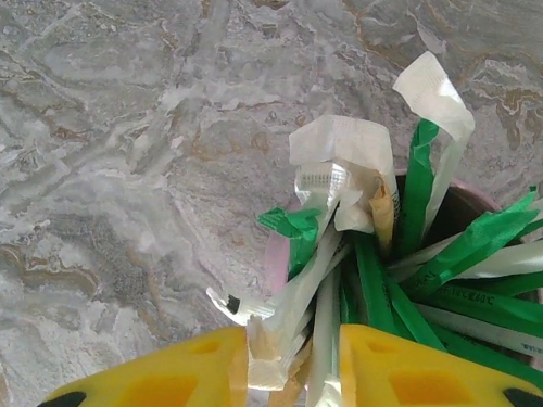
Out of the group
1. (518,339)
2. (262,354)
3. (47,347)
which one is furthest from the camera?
(47,347)

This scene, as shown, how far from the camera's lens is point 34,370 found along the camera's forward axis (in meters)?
0.306

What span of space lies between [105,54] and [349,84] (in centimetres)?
18.3

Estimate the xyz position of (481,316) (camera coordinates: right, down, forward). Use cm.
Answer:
(8.4, 4.5, 16.8)

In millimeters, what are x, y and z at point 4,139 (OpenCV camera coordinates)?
(-192, -46, 310)

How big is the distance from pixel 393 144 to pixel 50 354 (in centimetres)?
29.1

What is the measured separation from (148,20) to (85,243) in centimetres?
17.1

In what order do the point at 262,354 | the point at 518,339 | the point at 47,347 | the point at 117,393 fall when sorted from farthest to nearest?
the point at 47,347 → the point at 518,339 → the point at 262,354 → the point at 117,393

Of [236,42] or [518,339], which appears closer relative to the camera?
[518,339]

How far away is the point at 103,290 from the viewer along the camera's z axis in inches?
12.17

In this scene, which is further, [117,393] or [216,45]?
[216,45]

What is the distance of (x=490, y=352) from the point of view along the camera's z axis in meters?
0.155

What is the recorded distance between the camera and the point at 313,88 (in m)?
0.318

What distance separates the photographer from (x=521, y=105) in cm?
32.4

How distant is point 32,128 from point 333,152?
10.83 inches

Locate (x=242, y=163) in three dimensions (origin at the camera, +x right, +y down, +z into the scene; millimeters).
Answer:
(-21, -30, 315)

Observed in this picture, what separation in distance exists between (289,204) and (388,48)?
0.469 feet

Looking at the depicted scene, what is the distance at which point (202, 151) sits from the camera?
0.314 metres

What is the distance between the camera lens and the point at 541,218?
12.7 centimetres

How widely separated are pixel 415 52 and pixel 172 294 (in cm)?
25.9

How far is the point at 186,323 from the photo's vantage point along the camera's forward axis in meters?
0.310

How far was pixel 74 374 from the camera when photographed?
0.307 meters

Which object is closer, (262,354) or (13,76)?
(262,354)
